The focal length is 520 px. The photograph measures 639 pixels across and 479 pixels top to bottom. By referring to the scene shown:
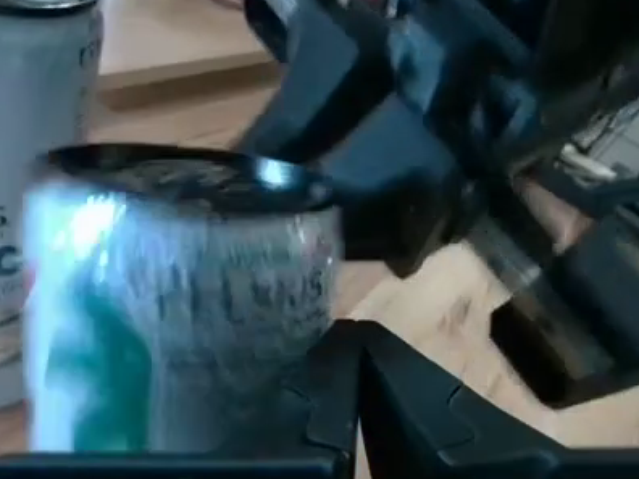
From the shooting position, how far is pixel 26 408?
19.9 cm

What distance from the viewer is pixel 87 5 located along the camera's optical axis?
12.0 centimetres

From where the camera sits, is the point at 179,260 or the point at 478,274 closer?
the point at 179,260

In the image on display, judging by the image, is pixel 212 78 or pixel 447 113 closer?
pixel 447 113

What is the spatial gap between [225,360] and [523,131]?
0.09 m

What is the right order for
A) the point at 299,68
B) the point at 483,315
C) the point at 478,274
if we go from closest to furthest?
the point at 299,68 < the point at 483,315 < the point at 478,274

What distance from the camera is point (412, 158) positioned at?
12.8cm

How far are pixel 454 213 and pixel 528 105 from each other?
30mm

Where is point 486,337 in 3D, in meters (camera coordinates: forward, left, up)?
(0.334, -0.107, -0.063)

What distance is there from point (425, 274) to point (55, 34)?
0.948 feet

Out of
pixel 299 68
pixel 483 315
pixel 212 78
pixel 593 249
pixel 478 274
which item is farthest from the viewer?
pixel 212 78

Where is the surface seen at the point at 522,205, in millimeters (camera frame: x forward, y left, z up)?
(130, -50, 8)

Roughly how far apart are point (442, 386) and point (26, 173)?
0.11 meters

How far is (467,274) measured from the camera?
1.247ft

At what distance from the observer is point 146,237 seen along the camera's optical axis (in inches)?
3.17

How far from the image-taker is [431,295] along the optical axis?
34.7cm

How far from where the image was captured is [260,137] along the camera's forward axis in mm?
145

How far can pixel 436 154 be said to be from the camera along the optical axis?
125 mm

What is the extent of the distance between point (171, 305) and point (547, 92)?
0.10 m

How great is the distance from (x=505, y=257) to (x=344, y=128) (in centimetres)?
5.4

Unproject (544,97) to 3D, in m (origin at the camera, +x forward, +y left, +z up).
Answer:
(0.121, -0.051, 0.032)

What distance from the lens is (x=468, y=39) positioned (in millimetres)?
125

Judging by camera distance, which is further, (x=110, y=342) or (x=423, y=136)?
(x=423, y=136)
